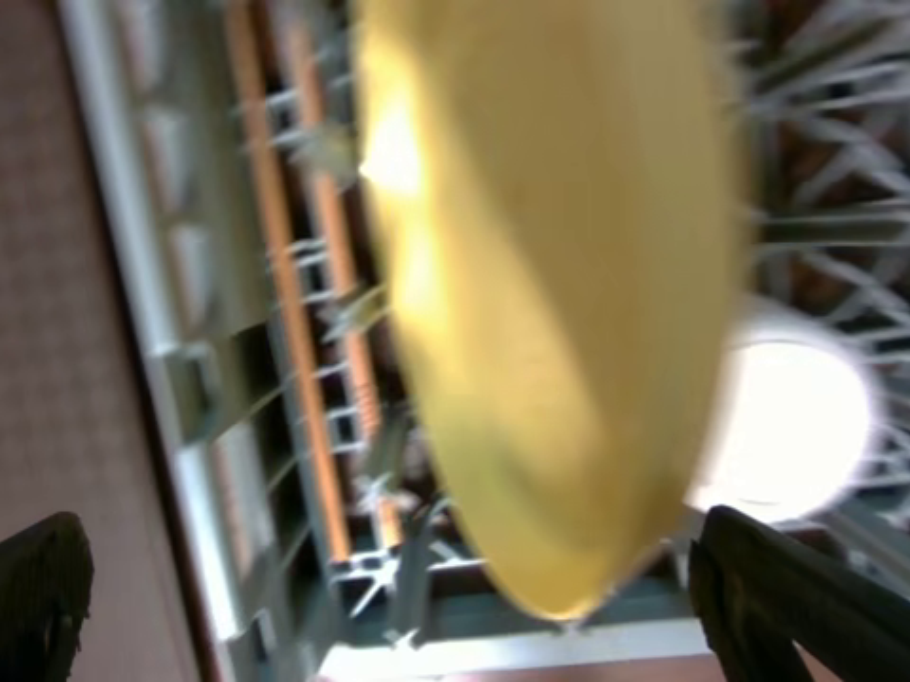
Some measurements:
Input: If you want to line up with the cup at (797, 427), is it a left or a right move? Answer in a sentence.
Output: In the photo, the cup at (797, 427) is found to the right of the gripper.
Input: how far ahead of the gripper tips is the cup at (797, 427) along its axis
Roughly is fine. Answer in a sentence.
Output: For the fingertips to be even with the cup at (797, 427), the arm must advance 6cm.
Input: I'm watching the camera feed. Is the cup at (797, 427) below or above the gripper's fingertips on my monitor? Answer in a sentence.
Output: In the photo, the cup at (797, 427) is above the gripper's fingertips.
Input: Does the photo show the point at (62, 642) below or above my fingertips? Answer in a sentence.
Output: In the photo, the point at (62, 642) is below the fingertips.
